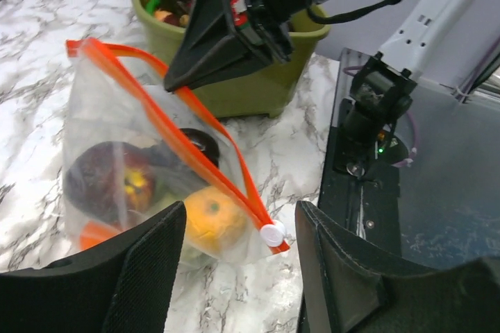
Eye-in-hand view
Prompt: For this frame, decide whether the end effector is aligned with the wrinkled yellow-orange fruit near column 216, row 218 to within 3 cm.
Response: No.

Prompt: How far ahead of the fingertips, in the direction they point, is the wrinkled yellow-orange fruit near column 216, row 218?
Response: ~3.6 cm.

